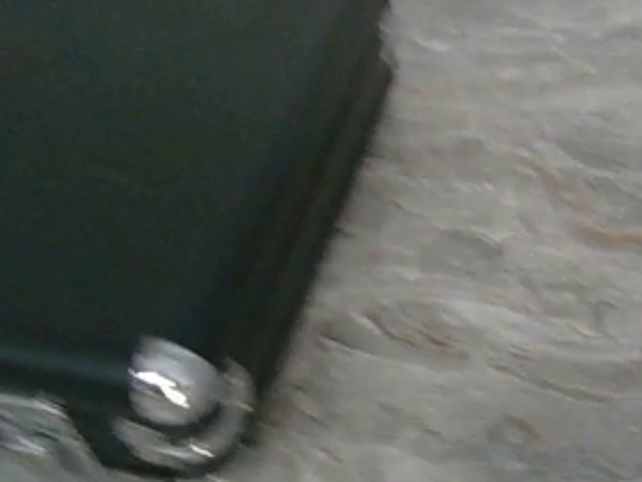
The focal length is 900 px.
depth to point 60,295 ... 9.9 inches
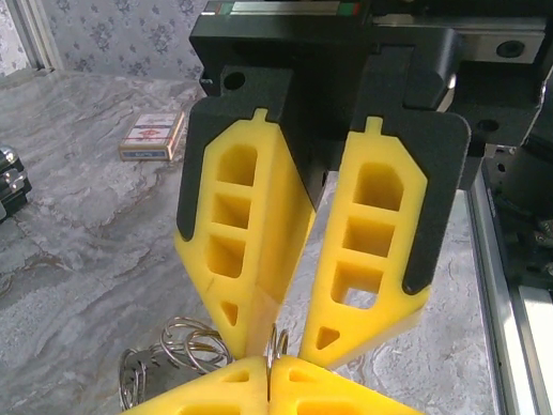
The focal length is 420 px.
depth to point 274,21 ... 4.4 inches
